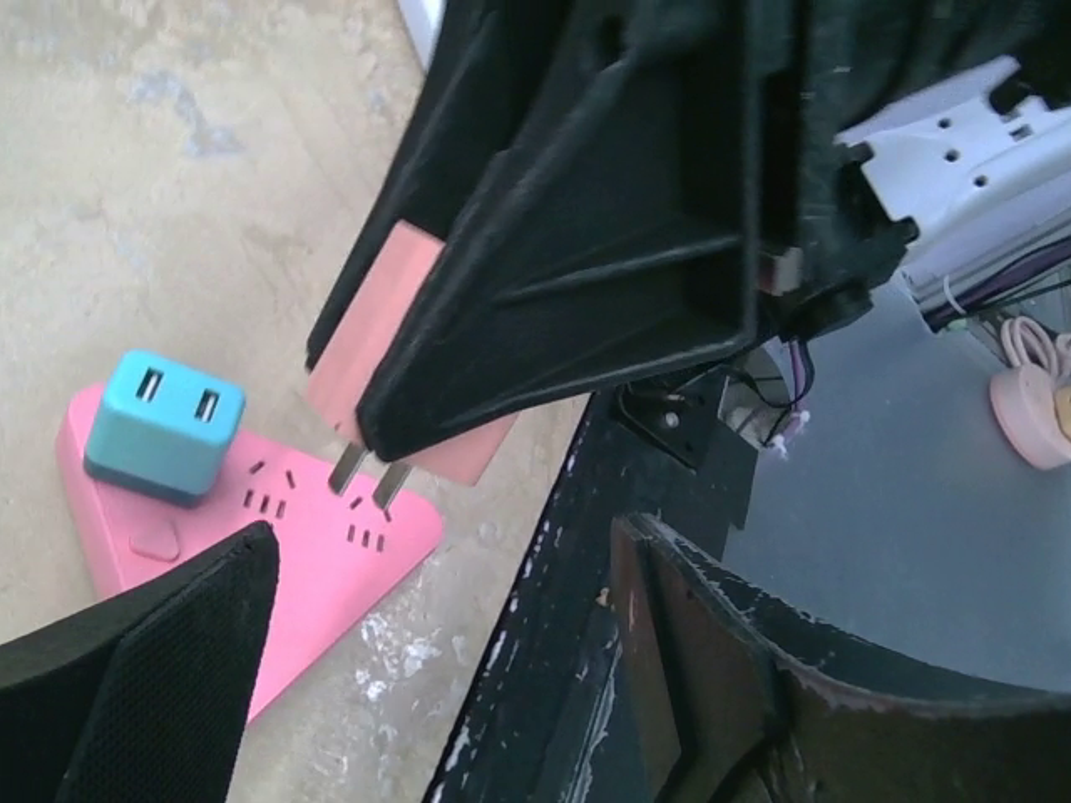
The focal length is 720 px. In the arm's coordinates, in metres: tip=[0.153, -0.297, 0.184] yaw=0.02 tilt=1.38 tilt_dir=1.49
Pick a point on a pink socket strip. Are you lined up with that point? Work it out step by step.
Pink socket strip: at (350, 544)
Going straight down, the gripper lands at: (294, 639)
Offset right in the picture ~ 0.019 m
Offset up in the picture ~ 0.040 m
Picture right, in the arm's axes = (cos(yaw), sin(yaw)) = (cos(0.02), sin(0.02)) = (1.000, 0.020)
Picture up, in the arm's axes = (-sin(yaw), cos(yaw)) = (-0.020, 1.000)
Move = offset right * picture right + offset up * picture up = 0.019 * (1.000, 0.020) + 0.040 * (-0.020, 1.000) = (0.018, 0.040) m
Target = tip + move = (0.153, -0.297) + (0.018, 0.040) = (0.171, -0.257) m
Length of the move = sqrt(0.018**2 + 0.040**2) = 0.044 m
Lined up (within 0.02 m)? 0.044 >= 0.02, so no
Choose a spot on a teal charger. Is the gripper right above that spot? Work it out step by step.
Teal charger: at (169, 410)
Going straight down, the gripper lands at: (294, 639)
Offset right in the picture ~ -0.056 m
Offset up in the picture ~ 0.055 m
Picture right, in the arm's axes = (cos(yaw), sin(yaw)) = (cos(0.02), sin(0.02)) = (1.000, 0.020)
Picture up, in the arm's axes = (-sin(yaw), cos(yaw)) = (-0.020, 1.000)
Move = offset right * picture right + offset up * picture up = -0.056 * (1.000, 0.020) + 0.055 * (-0.020, 1.000) = (-0.057, 0.054) m
Target = tip + move = (0.153, -0.297) + (-0.057, 0.054) = (0.096, -0.243) m
Length of the move = sqrt((-0.057)**2 + 0.054**2) = 0.079 m
Lined up (within 0.02 m)? 0.079 >= 0.02, so no
